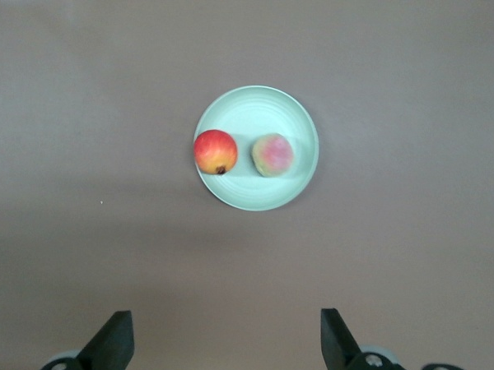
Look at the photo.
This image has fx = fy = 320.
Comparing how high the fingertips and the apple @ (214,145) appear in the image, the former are lower.
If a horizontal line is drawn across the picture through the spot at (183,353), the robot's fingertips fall above it.
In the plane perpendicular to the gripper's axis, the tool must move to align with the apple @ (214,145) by 4 cm to the left and 10 cm up.
